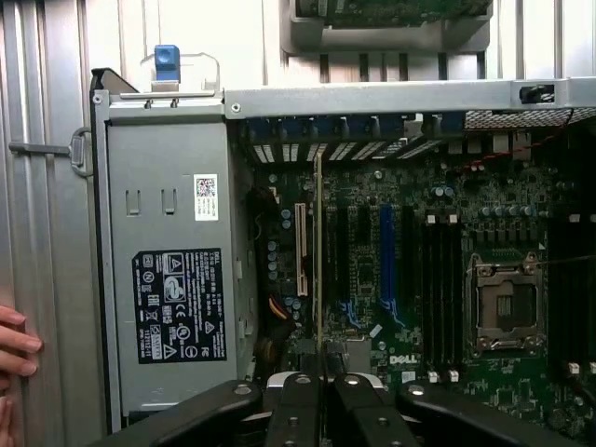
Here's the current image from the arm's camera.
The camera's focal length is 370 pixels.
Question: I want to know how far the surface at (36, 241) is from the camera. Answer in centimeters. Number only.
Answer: 36.5

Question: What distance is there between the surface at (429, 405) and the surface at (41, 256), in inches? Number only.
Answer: 15.8

